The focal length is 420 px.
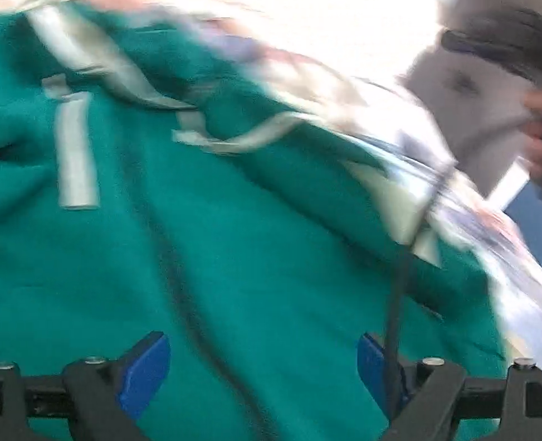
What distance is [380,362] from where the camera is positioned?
11.4 cm

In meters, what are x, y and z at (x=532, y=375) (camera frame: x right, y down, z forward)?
(0.063, 0.036, 0.082)

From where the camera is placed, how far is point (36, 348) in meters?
0.213

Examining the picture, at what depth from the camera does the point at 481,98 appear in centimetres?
192.1

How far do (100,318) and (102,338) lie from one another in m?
0.016

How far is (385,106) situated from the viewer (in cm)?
109.8

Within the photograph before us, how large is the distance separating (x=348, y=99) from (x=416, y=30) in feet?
2.843

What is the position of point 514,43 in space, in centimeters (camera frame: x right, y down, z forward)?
(19.3, -14.3, 27.4)

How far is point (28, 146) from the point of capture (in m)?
0.311

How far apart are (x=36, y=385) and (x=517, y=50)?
0.360 meters

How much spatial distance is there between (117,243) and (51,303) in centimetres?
7.1

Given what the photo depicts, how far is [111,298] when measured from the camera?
10.42 inches

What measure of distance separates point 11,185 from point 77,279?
0.089 metres

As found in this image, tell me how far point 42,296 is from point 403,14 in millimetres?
1712

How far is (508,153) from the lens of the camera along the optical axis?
1842mm

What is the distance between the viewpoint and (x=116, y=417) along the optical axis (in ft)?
0.234

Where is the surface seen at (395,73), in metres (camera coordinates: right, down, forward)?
(0.532, -0.634, 1.683)

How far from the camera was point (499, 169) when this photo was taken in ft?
6.143
